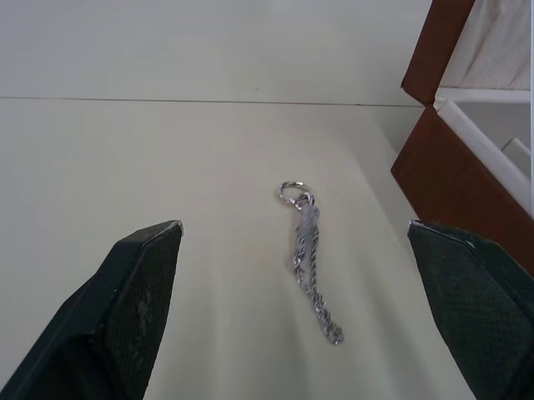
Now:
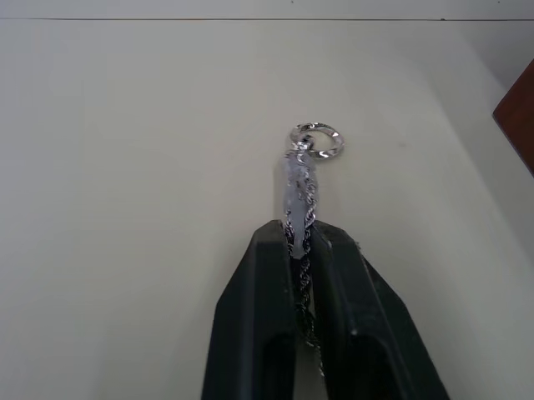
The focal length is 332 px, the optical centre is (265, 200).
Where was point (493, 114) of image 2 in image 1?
[391, 170]
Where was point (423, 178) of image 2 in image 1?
[349, 213]
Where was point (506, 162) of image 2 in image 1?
[399, 200]
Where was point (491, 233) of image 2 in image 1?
[391, 244]
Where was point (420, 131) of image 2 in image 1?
[346, 182]
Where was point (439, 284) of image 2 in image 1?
[362, 275]
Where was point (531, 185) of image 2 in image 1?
[413, 214]
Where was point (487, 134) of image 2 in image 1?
[387, 183]
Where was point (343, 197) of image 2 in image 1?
[301, 226]
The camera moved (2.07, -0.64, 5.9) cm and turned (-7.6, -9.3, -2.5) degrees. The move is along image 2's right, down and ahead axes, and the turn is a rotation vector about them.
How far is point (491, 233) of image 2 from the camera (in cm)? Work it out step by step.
Same point in image 1: (391, 244)
Lens distortion: small
Corrected for the turn = (391, 244) rotated by (7.6, 9.3, 2.5) degrees = (454, 208)
Disparity in x = 454 - 491 = -37 px
Pixels from centre = 454 - 265 = 189 px
Depth = (focal length · move right - pixels from centre · move ahead) / disparity = (332 · 2.07 - 189 · 5.9) / (-37) = (687.24 - 1115.1) / (-37) = -427.86 / (-37) = 11.6 cm
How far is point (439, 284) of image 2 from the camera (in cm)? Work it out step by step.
Same point in image 1: (362, 275)
Lens distortion: small
Corrected for the turn = (362, 275) rotated by (7.6, 9.3, 2.5) degrees = (418, 238)
Disparity in y = 238 - 284 = -46 px
Pixels from centre = 238 - 200 = 38 px
Depth = (focal length · move down - pixels from centre · move ahead) / disparity = (332 · (-0.64) - 38 · 5.9) / (-46) = (-212.48 - 224.2) / (-46) = -436.68 / (-46) = 9.5 cm
